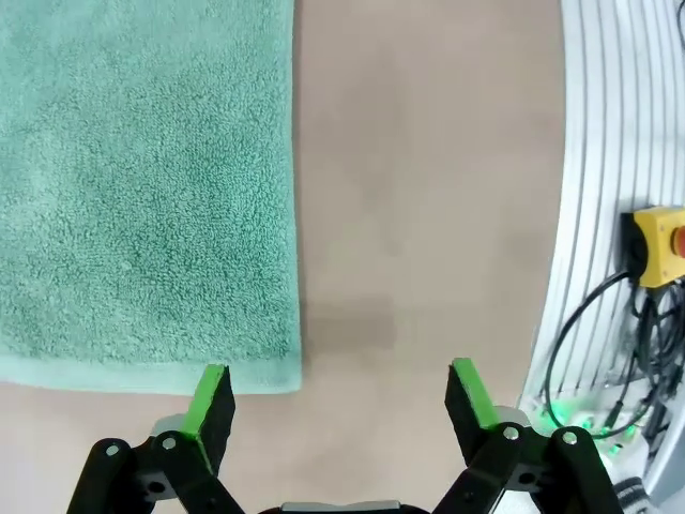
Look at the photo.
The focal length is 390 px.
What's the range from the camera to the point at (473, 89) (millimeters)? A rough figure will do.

160

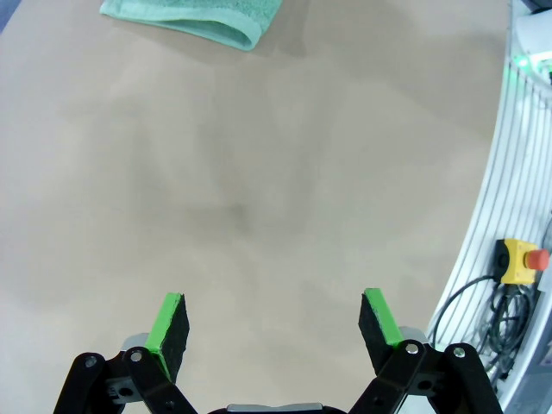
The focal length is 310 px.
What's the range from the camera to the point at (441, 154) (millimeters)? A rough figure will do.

300

